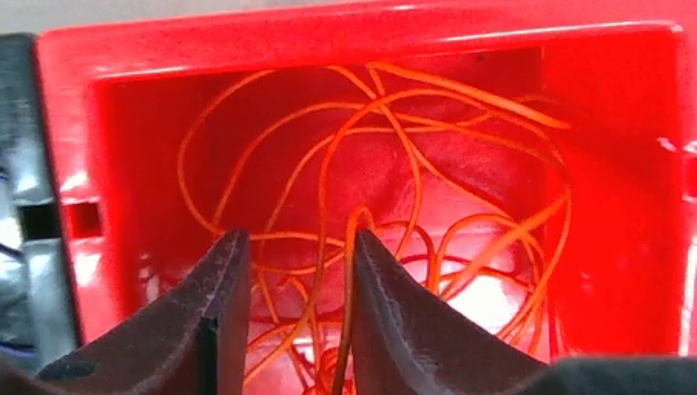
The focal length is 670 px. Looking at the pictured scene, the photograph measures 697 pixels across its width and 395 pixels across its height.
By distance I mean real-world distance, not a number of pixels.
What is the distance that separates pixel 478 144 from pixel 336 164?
4.1 centimetres

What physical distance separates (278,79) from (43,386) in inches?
6.17

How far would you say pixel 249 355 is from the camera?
210 millimetres

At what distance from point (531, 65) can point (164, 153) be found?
4.11 inches

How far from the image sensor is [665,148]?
0.124 meters

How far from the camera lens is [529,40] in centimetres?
11.7

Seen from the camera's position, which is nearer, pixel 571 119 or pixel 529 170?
pixel 571 119

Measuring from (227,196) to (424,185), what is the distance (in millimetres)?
58

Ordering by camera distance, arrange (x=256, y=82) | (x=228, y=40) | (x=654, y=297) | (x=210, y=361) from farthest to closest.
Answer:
(x=256, y=82) > (x=654, y=297) > (x=228, y=40) > (x=210, y=361)

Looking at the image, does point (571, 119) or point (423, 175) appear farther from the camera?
point (423, 175)

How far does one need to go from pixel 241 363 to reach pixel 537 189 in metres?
0.107

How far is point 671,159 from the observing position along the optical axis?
12.3 centimetres

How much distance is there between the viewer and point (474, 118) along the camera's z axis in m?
0.190

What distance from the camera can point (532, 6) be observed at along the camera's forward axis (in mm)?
115

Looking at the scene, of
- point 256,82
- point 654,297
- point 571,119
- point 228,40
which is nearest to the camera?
point 228,40

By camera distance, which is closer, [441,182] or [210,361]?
[210,361]

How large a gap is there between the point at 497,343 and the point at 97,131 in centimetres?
7.7

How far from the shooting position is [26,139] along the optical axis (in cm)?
11.9

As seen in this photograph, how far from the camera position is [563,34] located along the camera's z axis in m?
0.115

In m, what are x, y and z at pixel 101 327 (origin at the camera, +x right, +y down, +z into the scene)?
(-0.047, 0.025, 0.126)

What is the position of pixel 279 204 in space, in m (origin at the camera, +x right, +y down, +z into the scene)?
(-0.021, 0.002, 0.197)

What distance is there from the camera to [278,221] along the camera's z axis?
0.199 meters

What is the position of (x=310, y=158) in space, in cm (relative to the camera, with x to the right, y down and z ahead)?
(-1.1, -1.2, 19.5)
